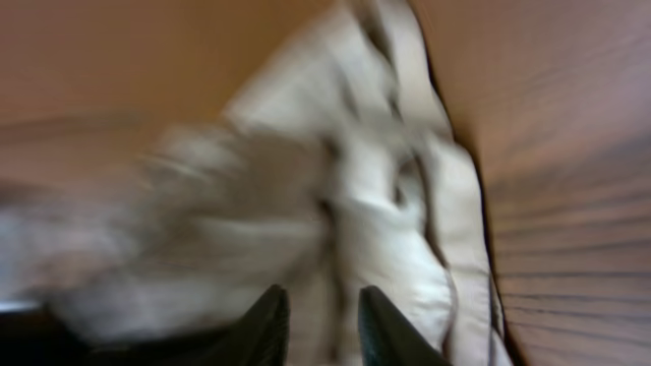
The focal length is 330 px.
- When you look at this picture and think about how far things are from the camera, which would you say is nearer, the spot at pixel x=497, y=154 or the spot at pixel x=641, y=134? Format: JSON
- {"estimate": "spot at pixel x=641, y=134"}
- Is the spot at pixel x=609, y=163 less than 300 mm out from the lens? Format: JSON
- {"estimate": true}
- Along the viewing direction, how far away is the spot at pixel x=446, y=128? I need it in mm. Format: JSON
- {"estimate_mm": 143}
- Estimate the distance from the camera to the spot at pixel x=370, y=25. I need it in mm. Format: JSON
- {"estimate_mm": 161}
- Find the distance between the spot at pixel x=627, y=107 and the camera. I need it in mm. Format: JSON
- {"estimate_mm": 100}
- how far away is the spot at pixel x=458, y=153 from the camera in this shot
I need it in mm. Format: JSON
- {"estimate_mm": 142}
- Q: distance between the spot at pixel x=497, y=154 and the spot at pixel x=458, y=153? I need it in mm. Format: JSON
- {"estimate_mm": 16}
